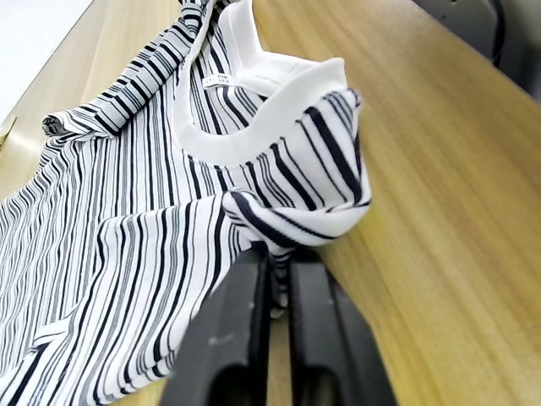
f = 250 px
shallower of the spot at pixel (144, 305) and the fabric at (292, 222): the fabric at (292, 222)
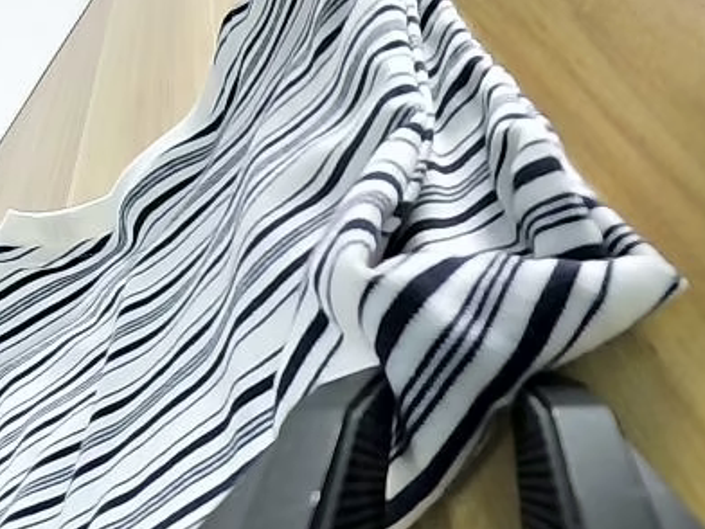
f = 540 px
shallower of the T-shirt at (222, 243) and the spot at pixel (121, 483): the spot at pixel (121, 483)
